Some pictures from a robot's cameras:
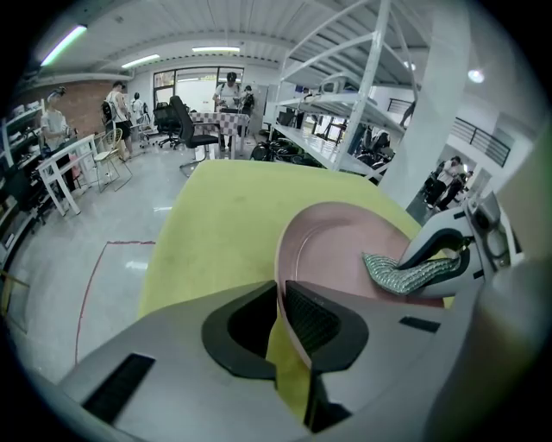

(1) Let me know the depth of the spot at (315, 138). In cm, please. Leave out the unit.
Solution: 157.8
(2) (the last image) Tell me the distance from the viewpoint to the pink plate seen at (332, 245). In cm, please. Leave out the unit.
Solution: 14.9
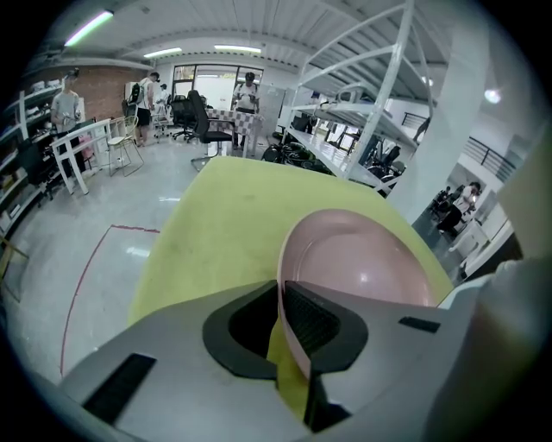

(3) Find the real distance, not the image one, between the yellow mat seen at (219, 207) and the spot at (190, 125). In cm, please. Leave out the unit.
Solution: 345.0
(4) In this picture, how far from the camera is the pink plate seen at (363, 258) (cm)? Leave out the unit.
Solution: 15.3
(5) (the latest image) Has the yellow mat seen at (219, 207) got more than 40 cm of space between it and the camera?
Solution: No.
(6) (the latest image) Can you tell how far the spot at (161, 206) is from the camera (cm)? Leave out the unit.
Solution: 102.6
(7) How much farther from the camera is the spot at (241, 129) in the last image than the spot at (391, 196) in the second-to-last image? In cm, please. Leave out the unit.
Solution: 86.3
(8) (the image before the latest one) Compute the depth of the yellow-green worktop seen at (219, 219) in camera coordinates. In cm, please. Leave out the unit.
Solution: 18.0
